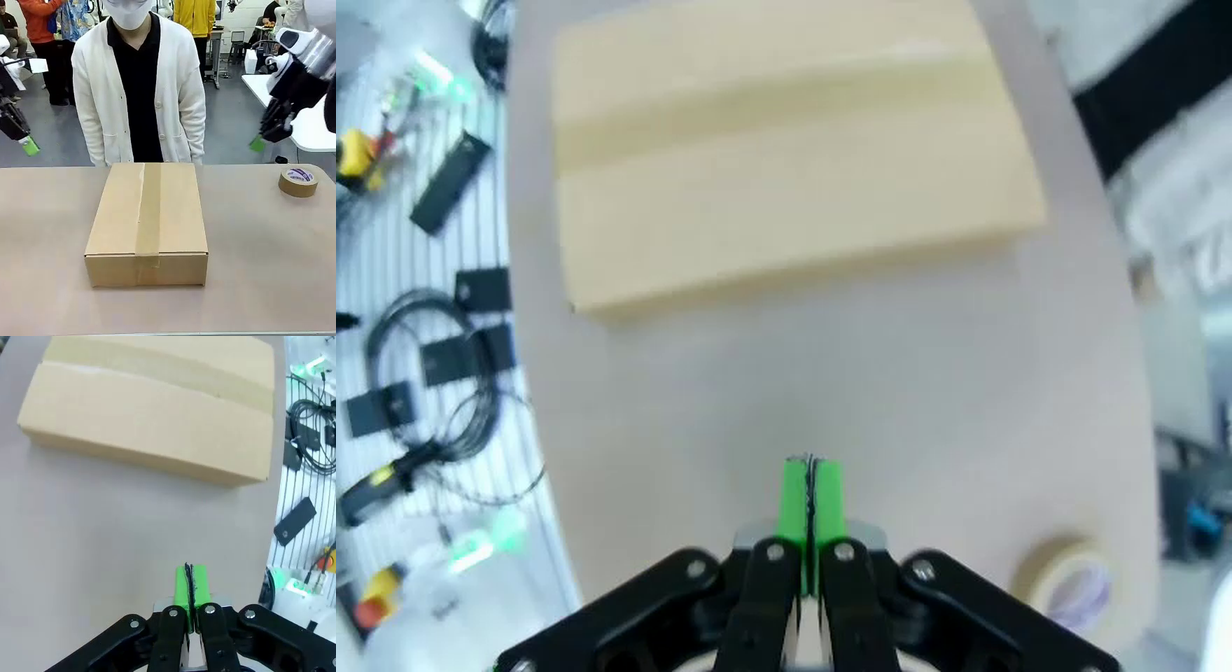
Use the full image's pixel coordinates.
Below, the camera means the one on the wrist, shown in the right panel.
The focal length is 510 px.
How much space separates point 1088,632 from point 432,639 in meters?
0.679

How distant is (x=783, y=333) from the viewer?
0.427 meters

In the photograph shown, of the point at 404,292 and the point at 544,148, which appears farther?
the point at 404,292

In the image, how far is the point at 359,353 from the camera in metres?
0.559

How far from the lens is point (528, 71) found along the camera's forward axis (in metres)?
0.438

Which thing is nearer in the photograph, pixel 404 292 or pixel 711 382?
pixel 711 382

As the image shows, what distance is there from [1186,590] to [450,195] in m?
2.278

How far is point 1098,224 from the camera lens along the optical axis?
437mm

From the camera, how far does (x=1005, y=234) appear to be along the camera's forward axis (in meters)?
0.355

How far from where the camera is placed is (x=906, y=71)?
336mm

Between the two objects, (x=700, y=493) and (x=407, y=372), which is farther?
(x=407, y=372)

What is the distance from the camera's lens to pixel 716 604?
9.7cm

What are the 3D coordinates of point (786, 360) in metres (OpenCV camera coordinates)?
(0.000, 0.012, 0.426)

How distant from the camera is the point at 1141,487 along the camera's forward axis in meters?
0.426

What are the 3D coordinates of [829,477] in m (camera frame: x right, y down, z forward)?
(0.011, 0.035, 0.130)

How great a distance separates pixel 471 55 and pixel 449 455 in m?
0.570

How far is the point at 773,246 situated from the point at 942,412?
0.700 ft
